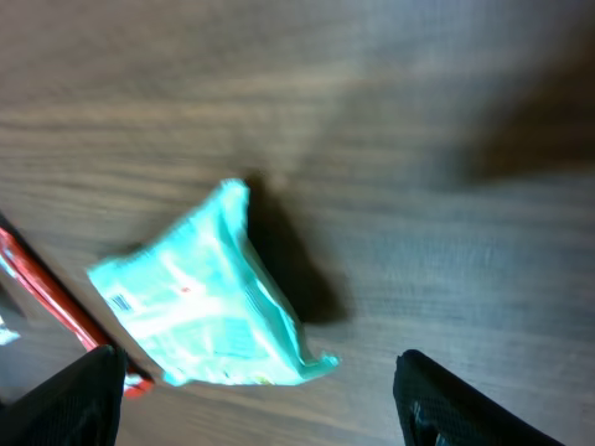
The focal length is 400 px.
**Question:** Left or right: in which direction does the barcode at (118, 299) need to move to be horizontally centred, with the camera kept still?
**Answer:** Right

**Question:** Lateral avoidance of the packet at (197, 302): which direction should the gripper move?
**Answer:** Right

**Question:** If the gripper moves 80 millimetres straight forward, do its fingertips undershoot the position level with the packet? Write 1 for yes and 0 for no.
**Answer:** 0

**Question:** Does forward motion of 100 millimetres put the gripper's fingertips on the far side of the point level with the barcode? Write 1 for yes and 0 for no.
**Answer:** 1

